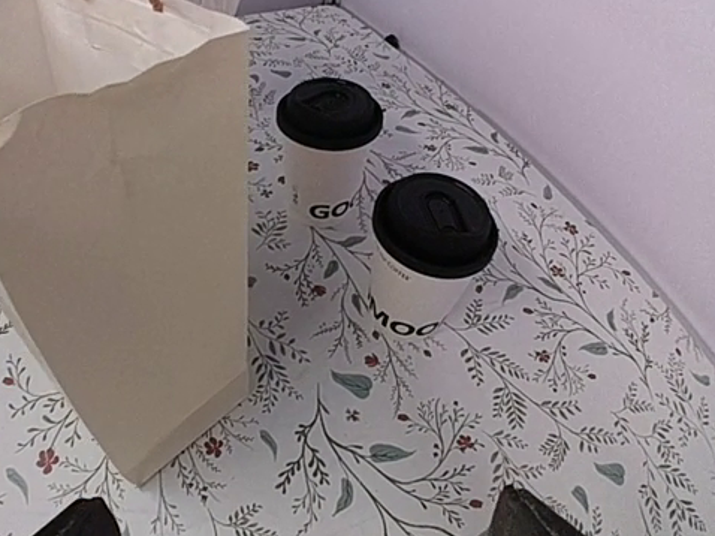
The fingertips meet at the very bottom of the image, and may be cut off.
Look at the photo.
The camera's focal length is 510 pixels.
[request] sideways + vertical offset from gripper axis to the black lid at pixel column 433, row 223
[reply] right by 8.9 centimeters, down by 2.4 centimeters
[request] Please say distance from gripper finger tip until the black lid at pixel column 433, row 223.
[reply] 25.6 centimeters
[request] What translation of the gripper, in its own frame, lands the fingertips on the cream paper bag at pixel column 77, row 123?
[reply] left by 6.8 centimeters, up by 6.6 centimeters, forward by 8.7 centimeters
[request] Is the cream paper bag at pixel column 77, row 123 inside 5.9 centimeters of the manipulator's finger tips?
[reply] no
